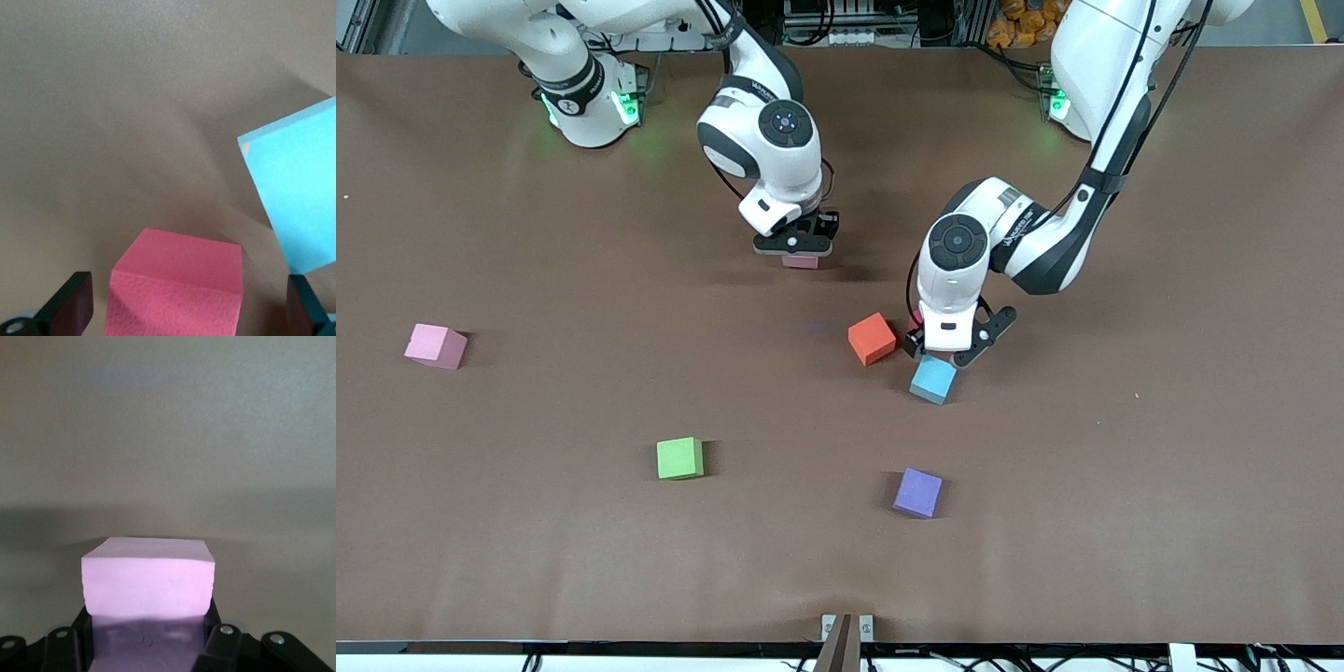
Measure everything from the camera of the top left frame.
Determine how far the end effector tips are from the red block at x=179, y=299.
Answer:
roughly 27 mm
